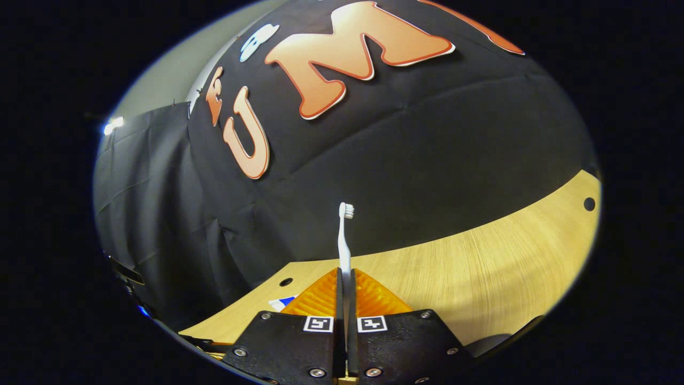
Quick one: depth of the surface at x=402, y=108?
10.5 in
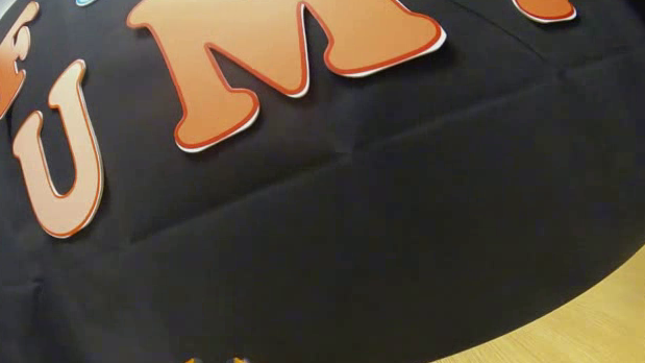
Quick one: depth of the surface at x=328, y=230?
17.3 in
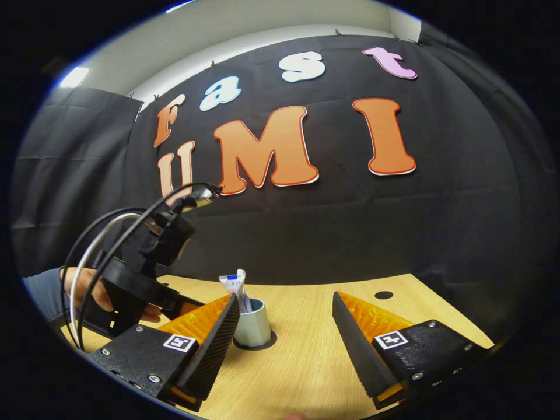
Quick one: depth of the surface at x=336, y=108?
20.5 in
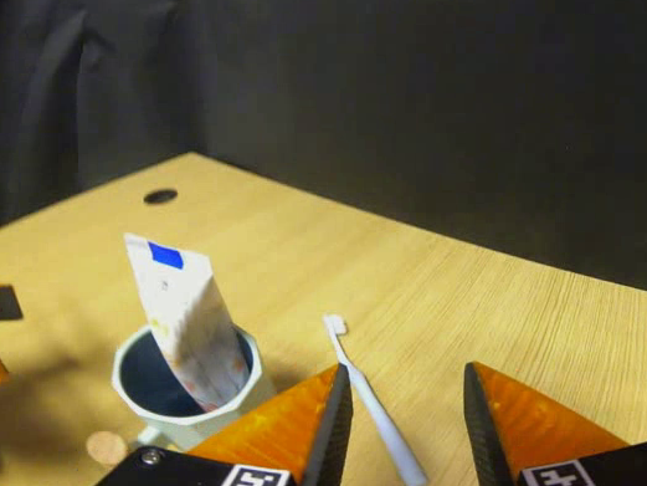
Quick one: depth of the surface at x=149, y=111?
27.7 in
